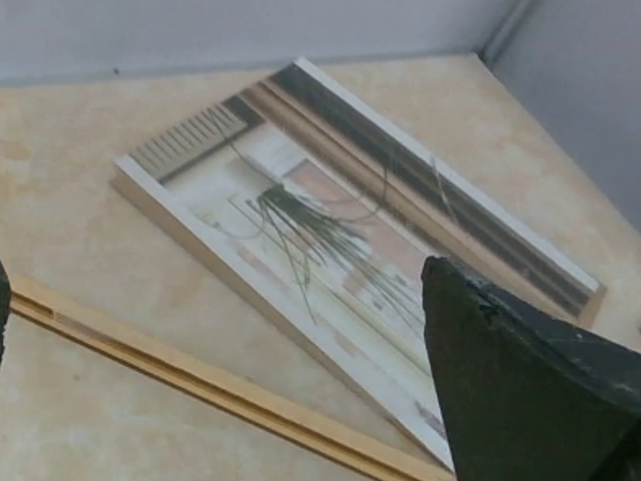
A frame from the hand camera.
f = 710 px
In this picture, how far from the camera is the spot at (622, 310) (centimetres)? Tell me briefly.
The depth is 74.9 cm.
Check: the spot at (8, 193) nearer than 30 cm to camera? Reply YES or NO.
NO
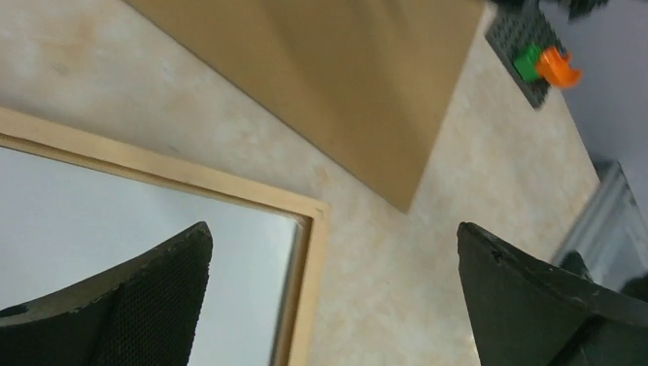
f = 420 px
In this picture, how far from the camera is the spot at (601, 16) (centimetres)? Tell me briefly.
The depth is 56.7 cm.
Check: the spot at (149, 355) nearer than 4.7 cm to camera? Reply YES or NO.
NO
